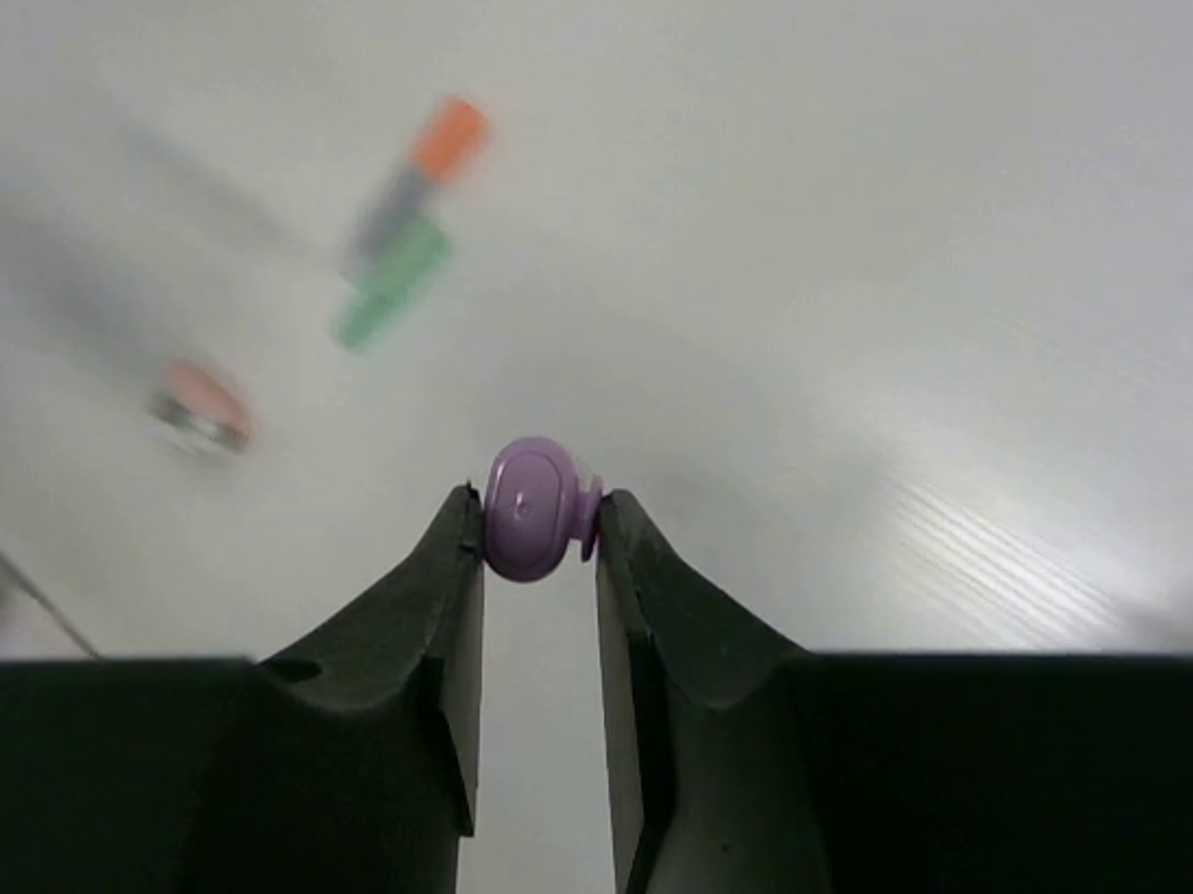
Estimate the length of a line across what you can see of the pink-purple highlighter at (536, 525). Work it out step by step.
True size ≈ 2.5 cm
Opposite edges: (525, 582), (554, 443)
Size in the image = √((554 - 525)² + (582 - 443)²) = 142 px
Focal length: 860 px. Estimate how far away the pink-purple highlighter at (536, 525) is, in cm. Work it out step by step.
Depth = focal length × true size / size in the image = 860 × 2.5 / 142 = 15.1 cm
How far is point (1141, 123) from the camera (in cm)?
37.0
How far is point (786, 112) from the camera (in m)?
0.420
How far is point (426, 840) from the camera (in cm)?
8.2
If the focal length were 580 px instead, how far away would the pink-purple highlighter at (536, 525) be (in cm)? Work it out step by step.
Depth = focal length × true size / size in the image = 580 × 2.5 / 142 = 10.2 cm
